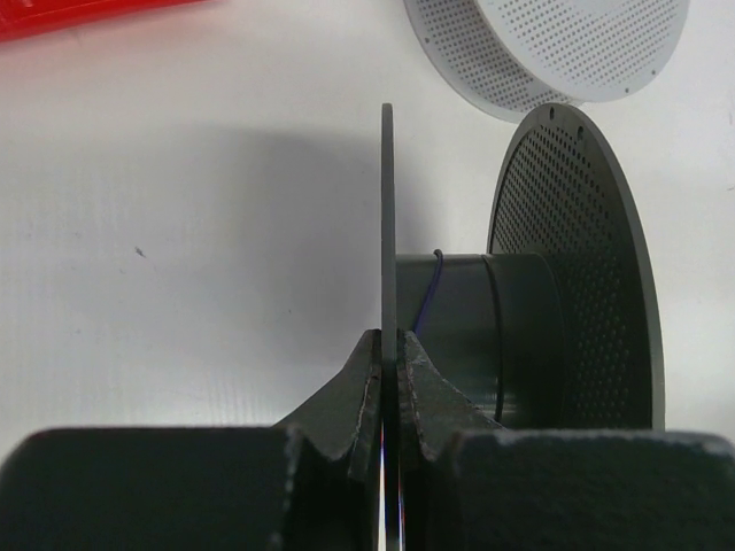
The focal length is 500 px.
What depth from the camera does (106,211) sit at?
0.269 m

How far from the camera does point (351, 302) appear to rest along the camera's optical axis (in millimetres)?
322

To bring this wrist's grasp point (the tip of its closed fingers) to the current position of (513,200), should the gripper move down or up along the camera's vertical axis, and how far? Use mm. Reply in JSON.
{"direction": "up", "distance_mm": 53}

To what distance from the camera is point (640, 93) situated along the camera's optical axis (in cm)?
41.6

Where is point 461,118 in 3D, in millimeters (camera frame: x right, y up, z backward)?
(66, 110, -348)

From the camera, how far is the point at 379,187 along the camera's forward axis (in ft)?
1.070

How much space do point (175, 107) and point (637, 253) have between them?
0.247m

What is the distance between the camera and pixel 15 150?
0.834 feet

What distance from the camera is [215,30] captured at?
11.27 inches

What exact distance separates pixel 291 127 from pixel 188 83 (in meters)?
0.060

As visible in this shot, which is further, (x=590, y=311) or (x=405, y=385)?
(x=590, y=311)

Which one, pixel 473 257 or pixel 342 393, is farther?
pixel 473 257

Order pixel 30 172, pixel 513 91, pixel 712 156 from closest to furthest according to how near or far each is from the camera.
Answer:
pixel 30 172, pixel 513 91, pixel 712 156

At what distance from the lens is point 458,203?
0.350 metres

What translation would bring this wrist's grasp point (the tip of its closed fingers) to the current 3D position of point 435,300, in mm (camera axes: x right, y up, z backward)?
(17, 11, -37)

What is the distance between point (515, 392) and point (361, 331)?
0.522 ft

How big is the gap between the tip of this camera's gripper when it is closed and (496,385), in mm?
52

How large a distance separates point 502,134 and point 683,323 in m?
0.262

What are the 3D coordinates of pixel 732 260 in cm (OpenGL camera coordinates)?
(36.6, 1.6, -47.2)

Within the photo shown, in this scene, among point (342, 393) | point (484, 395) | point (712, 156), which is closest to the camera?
point (342, 393)

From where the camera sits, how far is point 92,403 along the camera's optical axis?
0.270 metres

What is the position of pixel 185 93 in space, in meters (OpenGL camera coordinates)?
(-0.100, 0.100, -0.282)

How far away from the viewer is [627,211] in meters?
0.138

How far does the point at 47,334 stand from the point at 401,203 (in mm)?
213

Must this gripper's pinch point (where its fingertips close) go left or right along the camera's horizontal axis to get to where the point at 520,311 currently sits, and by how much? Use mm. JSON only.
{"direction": "right", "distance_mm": 48}

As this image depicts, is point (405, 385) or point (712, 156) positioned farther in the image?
point (712, 156)

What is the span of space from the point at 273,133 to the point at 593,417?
0.234 m
